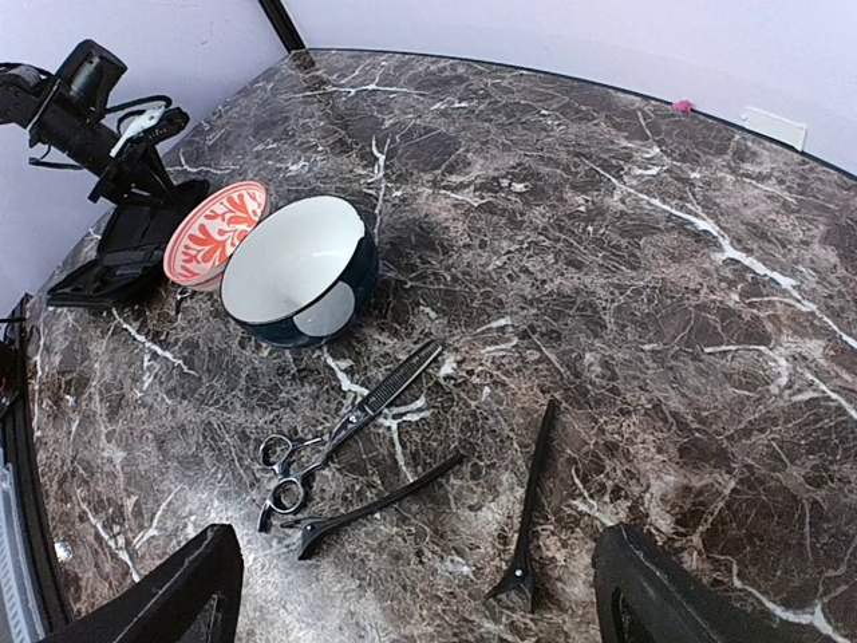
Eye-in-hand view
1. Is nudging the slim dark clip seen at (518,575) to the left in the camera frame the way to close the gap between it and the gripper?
Yes
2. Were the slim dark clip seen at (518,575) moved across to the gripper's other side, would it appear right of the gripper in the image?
No
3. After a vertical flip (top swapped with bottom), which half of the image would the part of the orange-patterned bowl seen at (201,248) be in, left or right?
Left
